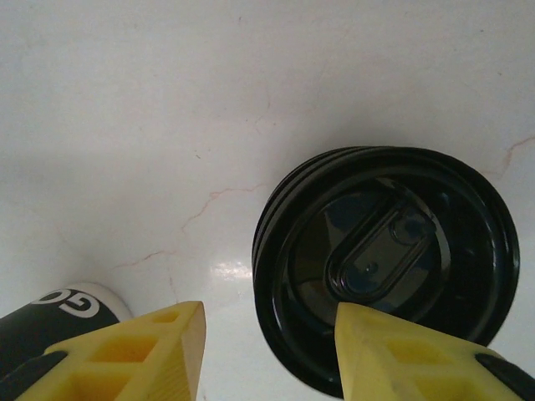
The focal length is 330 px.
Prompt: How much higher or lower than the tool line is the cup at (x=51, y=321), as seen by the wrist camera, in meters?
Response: down: 0.060

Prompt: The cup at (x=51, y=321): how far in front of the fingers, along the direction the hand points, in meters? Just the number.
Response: 0.053

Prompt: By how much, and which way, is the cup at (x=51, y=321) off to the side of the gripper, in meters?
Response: left: 0.114

